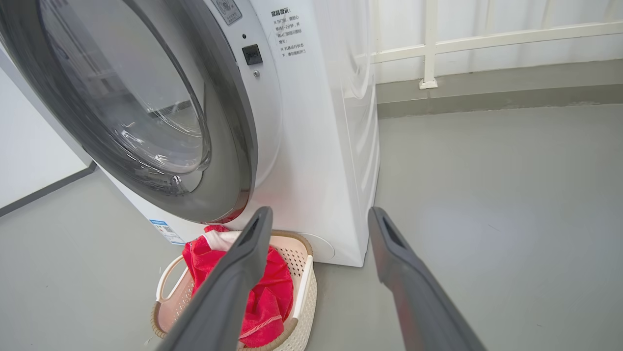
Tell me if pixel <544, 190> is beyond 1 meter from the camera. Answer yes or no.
No
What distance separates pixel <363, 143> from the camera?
52.0 centimeters
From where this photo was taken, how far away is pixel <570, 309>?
38.1 centimeters
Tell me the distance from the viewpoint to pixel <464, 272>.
48.2 centimeters
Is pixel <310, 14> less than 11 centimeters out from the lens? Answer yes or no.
No
